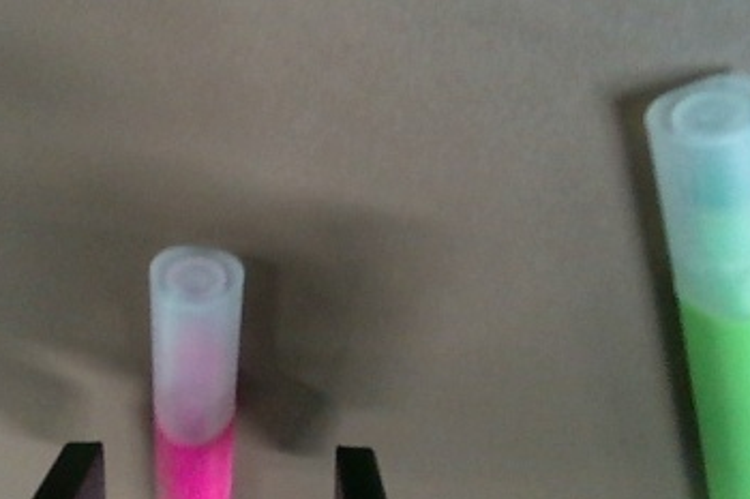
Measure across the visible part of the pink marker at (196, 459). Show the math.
True span ≈ 1.4 cm
Edges: (157, 459), (232, 459)
Span in the image = 232 - 157 = 75 px
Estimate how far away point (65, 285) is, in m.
0.147
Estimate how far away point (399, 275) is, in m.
0.141
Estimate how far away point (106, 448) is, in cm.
17.5
